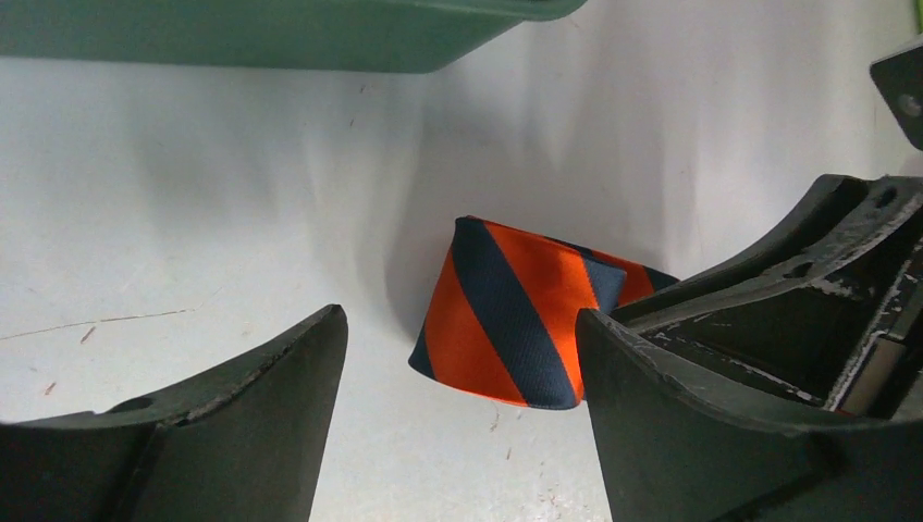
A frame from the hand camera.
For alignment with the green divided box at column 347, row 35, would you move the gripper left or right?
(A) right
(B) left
B
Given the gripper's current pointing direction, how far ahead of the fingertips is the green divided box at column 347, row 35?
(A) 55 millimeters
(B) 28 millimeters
A
